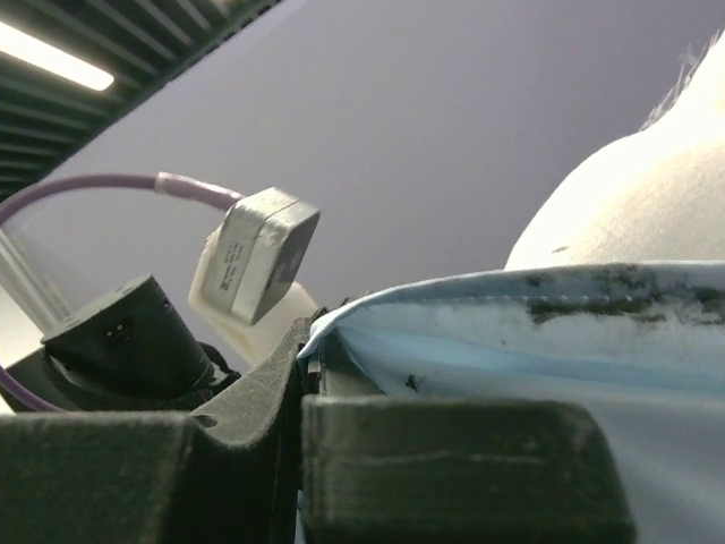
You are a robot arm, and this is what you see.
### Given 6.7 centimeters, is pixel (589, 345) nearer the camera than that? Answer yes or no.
No.

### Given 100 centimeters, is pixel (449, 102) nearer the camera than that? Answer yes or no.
Yes.

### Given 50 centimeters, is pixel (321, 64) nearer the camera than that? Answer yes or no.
No.

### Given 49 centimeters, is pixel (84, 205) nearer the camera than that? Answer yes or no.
No.

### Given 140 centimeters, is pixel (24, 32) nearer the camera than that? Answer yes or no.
No.

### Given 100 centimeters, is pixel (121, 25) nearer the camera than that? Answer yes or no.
No.

